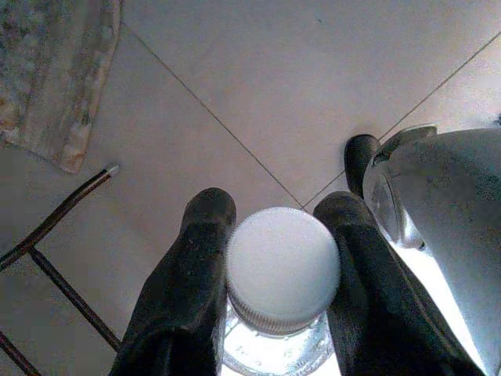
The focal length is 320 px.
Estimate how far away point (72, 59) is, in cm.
64.4
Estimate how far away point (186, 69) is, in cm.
61.4
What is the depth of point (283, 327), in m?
0.069
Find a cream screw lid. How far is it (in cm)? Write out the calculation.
Position in the image: (282, 254)
Opposite edges: (279, 208), (287, 333)
Apparent size = √((287 − 279)² + (333 − 208)²) = 125 px
Real size ≈ 2.8 cm
Distance = focal length × real size ÷ apparent size = 320 × 2.8 ÷ 125 = 7.2 cm
